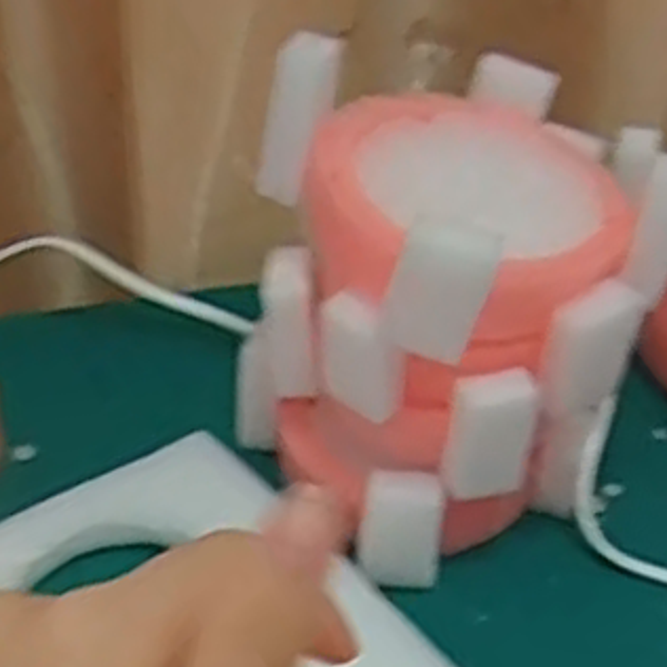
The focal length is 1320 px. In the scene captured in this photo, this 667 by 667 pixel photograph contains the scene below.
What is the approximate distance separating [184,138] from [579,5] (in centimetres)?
21.2

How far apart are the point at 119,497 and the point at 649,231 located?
0.204 meters

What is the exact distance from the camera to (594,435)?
48.2 centimetres

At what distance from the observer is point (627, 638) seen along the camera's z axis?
0.444 metres

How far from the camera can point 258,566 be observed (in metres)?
0.206

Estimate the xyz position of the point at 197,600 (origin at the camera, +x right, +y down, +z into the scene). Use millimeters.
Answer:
(-21, 42, 204)

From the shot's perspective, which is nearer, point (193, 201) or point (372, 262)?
point (372, 262)

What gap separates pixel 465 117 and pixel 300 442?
0.431 feet

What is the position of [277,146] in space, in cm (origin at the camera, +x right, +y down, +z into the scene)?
(-1.8, -6.0, 43.5)

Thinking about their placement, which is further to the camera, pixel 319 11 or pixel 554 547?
pixel 319 11

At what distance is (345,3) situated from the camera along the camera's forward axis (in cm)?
55.6

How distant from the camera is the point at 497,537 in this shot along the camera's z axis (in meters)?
0.476

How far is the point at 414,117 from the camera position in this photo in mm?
450

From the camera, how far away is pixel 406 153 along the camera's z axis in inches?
17.02

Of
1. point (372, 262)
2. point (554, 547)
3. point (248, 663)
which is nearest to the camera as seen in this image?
point (248, 663)

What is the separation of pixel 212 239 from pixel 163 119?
0.059 m

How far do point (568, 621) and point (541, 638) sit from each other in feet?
0.041

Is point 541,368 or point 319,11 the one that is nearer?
point 541,368

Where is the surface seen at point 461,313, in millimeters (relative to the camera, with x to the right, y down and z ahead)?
(38, -6, 391)

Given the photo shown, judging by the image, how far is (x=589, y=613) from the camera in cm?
45.2

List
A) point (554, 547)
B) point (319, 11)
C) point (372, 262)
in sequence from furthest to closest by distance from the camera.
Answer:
point (319, 11) > point (554, 547) > point (372, 262)

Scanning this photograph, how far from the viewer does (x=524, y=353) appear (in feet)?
1.374

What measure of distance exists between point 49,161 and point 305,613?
0.496 metres
